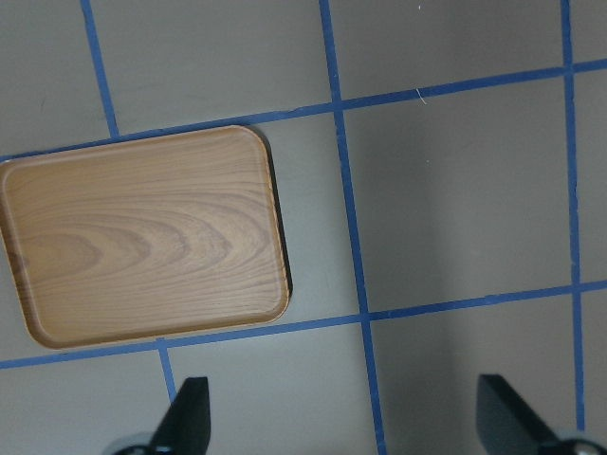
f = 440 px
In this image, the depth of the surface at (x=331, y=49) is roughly 45.6 centimetres.
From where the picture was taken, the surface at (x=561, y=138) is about 46.9 centimetres away.
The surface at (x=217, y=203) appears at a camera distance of 48.7 centimetres.
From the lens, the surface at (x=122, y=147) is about 47.8 centimetres away.
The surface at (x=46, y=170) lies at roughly 48.3 centimetres from the camera.
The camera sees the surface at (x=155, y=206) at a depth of 48.9 centimetres.
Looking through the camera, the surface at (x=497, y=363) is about 51.9 centimetres away.
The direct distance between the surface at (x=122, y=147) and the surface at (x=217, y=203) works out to 11.8 centimetres.
